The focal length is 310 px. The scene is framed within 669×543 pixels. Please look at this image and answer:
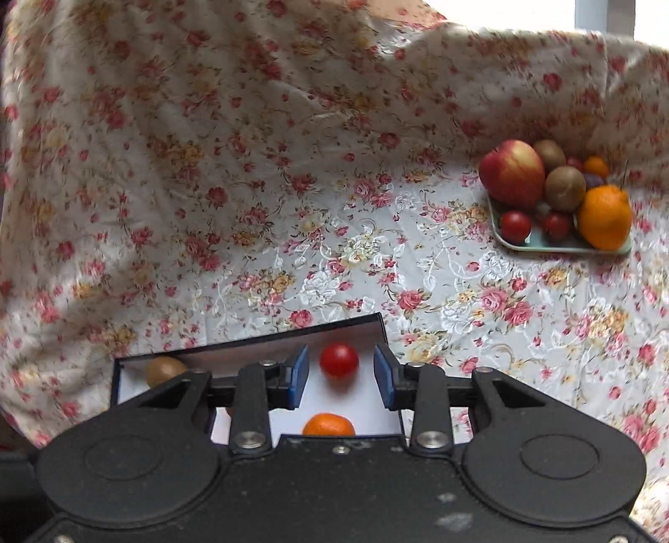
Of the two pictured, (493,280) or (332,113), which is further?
(332,113)

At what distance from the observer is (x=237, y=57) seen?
283 millimetres

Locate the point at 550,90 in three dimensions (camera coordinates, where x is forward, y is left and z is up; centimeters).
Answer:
(26.3, -24.7, 22.0)

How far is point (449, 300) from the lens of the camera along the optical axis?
0.934ft

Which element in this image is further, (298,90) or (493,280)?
(298,90)

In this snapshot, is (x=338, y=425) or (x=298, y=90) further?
(x=298, y=90)

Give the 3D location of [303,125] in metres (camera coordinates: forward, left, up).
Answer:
(0.344, 0.048, 0.180)

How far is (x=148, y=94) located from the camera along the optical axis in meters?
0.266

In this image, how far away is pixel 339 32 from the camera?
0.961 ft

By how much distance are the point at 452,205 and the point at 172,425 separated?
1.154 ft

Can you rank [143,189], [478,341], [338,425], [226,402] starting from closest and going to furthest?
[226,402] < [338,425] < [478,341] < [143,189]

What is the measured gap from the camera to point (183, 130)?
1.002 ft

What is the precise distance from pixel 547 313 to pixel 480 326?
7.1 centimetres

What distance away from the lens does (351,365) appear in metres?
0.244

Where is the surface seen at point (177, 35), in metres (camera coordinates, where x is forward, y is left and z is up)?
(0.238, 0.190, 0.273)

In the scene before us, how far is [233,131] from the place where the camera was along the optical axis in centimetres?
32.8

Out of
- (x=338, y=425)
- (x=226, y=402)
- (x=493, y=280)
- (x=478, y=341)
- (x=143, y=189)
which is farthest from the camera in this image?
(x=143, y=189)

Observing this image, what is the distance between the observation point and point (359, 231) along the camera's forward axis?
14.12 inches

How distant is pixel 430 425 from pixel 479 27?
42.0 centimetres

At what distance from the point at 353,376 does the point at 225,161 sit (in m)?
0.284

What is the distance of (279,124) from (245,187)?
8.9 centimetres

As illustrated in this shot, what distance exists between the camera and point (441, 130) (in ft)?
1.154

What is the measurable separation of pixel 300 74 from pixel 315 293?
0.847ft
